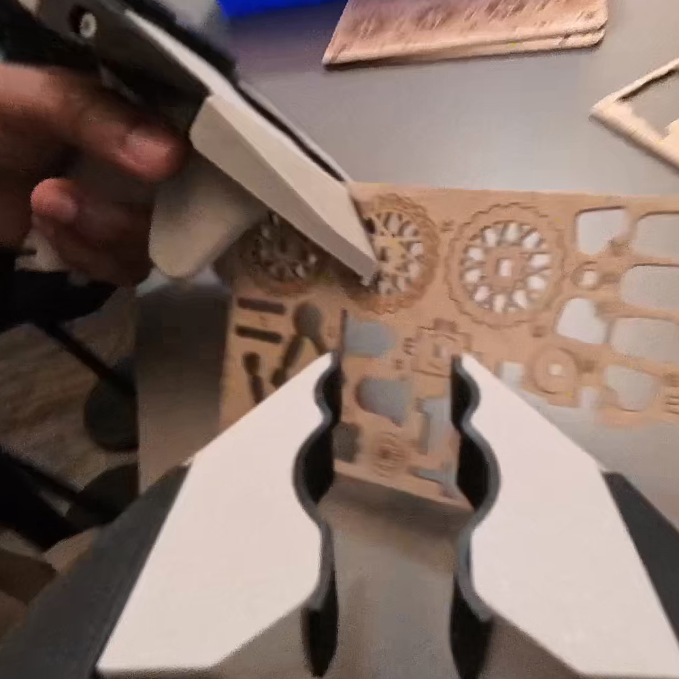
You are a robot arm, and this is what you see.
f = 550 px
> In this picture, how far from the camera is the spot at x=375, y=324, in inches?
Around 8 in
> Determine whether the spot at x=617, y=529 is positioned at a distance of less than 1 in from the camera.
No
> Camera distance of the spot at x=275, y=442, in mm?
Around 99 mm
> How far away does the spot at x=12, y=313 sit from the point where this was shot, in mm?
Around 287 mm
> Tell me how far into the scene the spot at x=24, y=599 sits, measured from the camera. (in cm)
Around 25 cm
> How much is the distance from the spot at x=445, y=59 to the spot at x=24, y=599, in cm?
Around 36 cm
